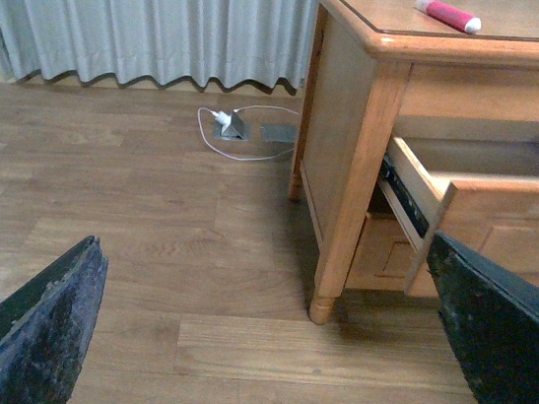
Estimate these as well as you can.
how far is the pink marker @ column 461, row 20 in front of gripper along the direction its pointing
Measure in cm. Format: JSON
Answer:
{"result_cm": 34.4}
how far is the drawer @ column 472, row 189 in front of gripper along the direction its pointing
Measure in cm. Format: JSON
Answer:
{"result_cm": 20.2}
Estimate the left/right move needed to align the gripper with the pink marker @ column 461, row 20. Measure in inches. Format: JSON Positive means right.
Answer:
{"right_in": 9.3}
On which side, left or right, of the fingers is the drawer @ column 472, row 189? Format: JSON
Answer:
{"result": "right"}
